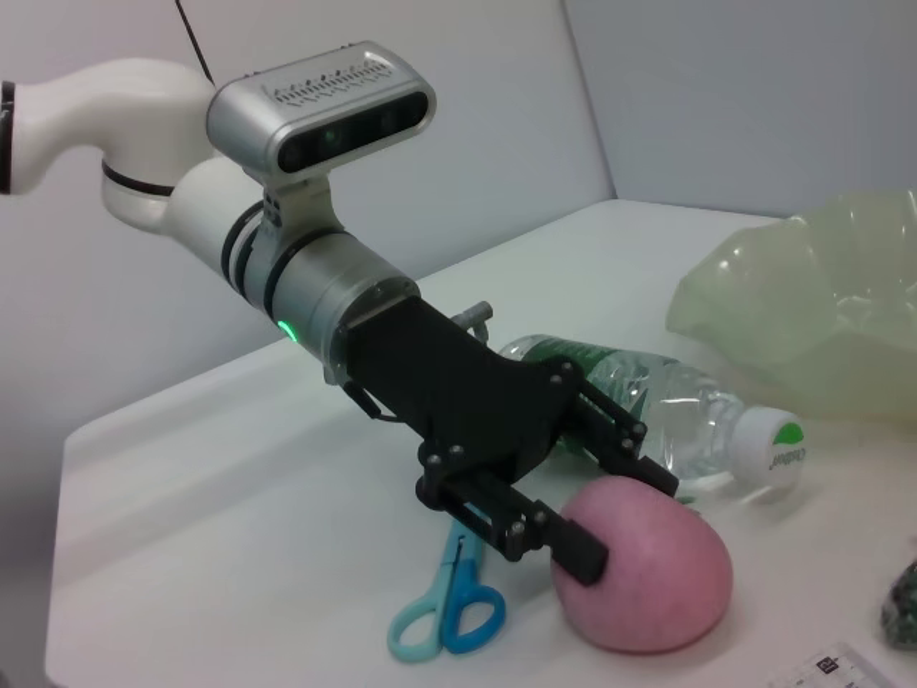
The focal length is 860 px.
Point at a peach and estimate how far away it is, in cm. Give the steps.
Location: (645, 566)
Opposite edges: (628, 652), (659, 492)
Size in pixels = sqrt((659 - 628)^2 + (652 - 492)^2) = 163 px
Actual size: about 5.9 cm
Depth = focal length * actual size / size in pixels = 860 * 5.9 / 163 = 31.1 cm
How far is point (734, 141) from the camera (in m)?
0.732
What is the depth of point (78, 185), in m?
0.765
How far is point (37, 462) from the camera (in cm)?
79.6
